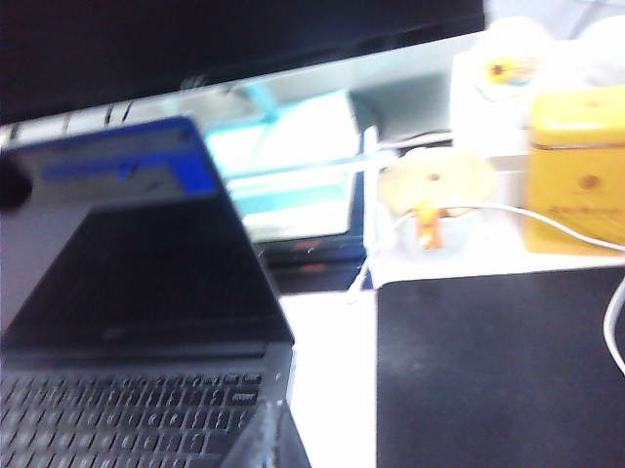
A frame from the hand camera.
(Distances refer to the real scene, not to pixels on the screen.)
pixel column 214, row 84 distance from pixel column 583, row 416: 39.5 cm
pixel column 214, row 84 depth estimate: 41.2 cm
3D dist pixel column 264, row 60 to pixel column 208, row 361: 26.8 cm
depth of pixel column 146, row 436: 34.4 cm
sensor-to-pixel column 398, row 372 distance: 35.3 cm
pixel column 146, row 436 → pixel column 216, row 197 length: 20.3 cm
